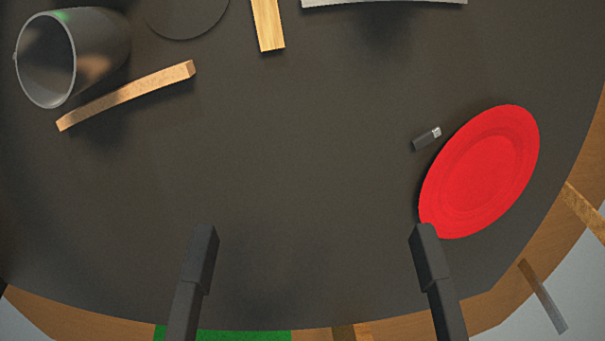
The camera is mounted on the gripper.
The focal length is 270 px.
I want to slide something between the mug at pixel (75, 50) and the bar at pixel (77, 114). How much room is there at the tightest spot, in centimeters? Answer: 1.9
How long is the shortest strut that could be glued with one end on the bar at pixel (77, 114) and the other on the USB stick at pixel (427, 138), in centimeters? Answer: 26.5
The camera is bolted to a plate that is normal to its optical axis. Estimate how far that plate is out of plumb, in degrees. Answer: 56
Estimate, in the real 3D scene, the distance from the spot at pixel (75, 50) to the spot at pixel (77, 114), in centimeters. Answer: 13.7
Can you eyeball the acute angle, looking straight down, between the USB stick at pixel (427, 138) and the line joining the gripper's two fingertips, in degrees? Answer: 32
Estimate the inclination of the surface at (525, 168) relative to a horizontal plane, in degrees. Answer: 11
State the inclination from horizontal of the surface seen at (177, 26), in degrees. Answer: 0
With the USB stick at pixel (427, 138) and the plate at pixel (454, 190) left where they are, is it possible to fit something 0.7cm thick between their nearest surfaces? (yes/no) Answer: yes
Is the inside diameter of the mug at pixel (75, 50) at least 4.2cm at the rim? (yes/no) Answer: yes
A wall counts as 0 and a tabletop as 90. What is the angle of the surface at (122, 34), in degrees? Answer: 3
